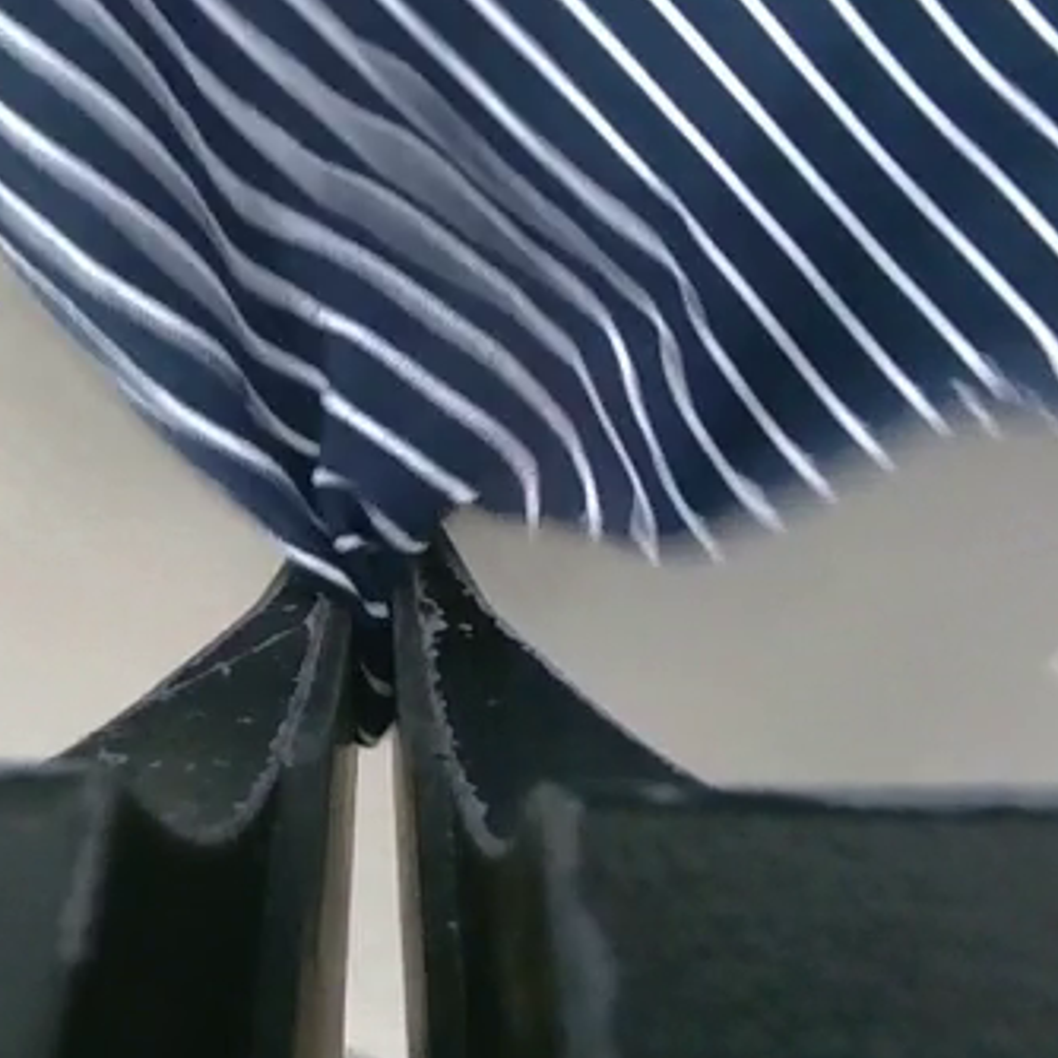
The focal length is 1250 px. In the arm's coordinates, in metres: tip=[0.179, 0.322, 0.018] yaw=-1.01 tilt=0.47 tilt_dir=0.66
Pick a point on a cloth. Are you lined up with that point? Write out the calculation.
Cloth: at (581, 58)
Where the gripper would land: (378, 519)
Error right in the image ~ 0.020 m
Error up in the image ~ 0.057 m
Image right, in the arm's axes = (cos(yaw), sin(yaw)) = (cos(-1.01), sin(-1.01)) = (0.532, -0.847)
Image up, in the arm's axes = (-sin(yaw), cos(yaw)) = (0.847, 0.532)
Move = error right * image right + error up * image up = 0.020 * (0.532, -0.847) + 0.057 * (0.847, 0.532) = (0.059, 0.013) m
Goal = tip + move = (0.179, 0.322) + (0.059, 0.013) = (0.238, 0.335) m
Distance to move = sqrt(0.059**2 + 0.013**2) = 0.060 m
Lined up (within 0.02 m)? 0.060 >= 0.02, so no
